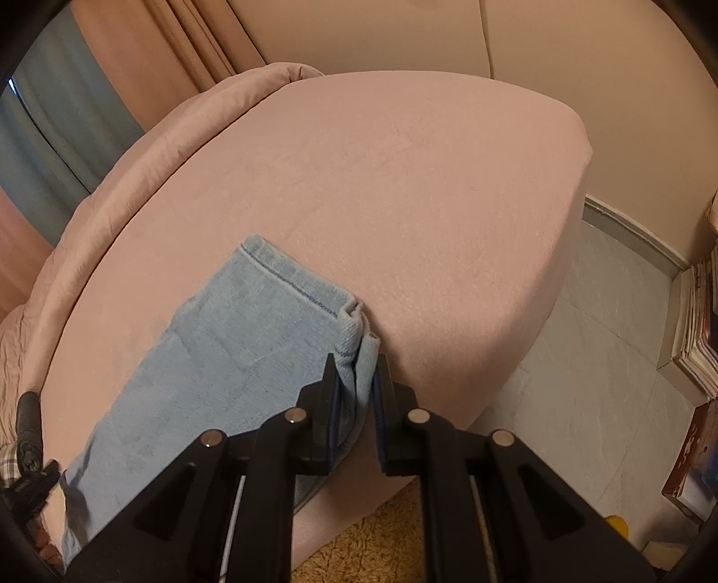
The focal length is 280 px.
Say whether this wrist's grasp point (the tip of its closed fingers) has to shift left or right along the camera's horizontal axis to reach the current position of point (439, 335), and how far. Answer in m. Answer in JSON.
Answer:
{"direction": "right", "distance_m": 0.037}

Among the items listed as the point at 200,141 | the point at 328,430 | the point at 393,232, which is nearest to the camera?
the point at 328,430

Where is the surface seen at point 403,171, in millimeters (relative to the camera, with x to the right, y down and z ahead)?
(35, -95, 197)

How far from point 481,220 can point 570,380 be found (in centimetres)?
65.0

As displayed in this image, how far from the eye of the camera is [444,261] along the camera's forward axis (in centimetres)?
14.8

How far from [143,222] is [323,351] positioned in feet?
1.521

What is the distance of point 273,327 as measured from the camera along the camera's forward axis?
15.0cm

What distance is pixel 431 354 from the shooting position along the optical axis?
0.407 ft

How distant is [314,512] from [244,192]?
284 mm

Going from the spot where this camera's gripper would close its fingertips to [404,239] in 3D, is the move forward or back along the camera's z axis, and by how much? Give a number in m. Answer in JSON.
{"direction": "forward", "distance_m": 0.035}

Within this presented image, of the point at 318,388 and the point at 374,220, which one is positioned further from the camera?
the point at 374,220

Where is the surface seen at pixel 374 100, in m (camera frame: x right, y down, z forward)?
(0.021, -0.248, 0.288)

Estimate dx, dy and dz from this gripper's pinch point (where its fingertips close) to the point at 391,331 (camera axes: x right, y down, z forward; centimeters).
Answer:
(1.5, -1.8, 0.7)

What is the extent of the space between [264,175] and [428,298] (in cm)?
22.7

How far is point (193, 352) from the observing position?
16.1 centimetres

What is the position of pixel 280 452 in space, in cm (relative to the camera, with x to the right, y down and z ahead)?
(-2.1, 4.2, 6.2)

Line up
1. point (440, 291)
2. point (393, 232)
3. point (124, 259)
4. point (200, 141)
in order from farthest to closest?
1. point (200, 141)
2. point (124, 259)
3. point (393, 232)
4. point (440, 291)

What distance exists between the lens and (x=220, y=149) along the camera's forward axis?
1.291ft

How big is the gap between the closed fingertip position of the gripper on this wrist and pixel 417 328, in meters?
0.034

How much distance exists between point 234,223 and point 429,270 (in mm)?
186

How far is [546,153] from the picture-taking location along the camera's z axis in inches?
6.63

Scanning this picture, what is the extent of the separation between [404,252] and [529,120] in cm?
21.1

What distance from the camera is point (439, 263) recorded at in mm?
148

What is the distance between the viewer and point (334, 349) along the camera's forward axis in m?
0.131

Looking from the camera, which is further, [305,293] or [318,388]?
[305,293]

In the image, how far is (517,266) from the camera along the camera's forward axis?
13.4 cm

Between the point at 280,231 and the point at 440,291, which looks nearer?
the point at 440,291
